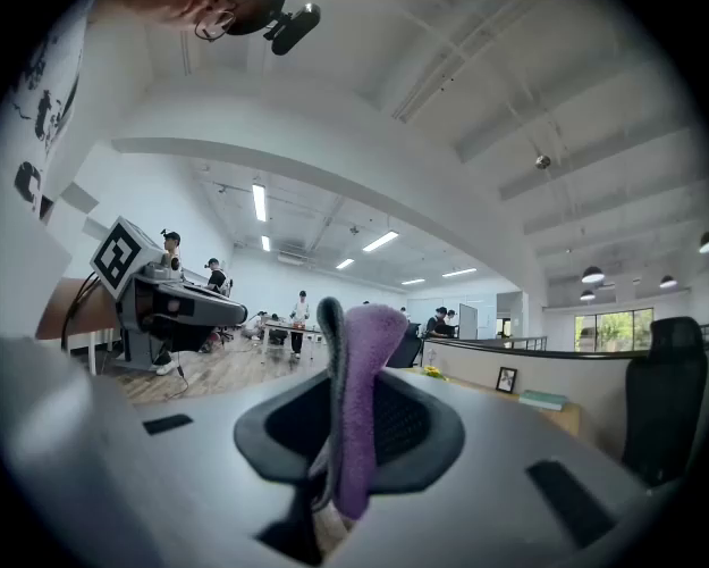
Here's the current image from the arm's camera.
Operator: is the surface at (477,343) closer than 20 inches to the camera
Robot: no
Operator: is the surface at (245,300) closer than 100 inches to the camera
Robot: no
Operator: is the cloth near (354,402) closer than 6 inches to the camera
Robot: yes
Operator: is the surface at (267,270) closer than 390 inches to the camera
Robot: yes
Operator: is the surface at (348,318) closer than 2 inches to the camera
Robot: no
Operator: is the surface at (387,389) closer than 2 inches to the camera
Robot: no
